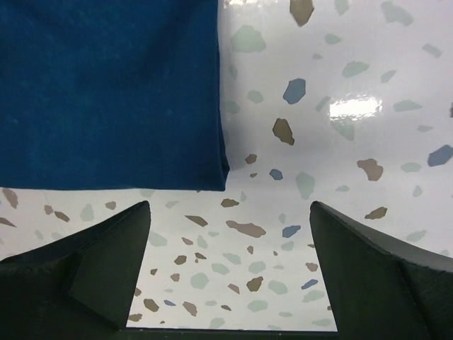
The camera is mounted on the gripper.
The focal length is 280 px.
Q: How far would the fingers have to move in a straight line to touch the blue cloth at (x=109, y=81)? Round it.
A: Roughly 11 cm
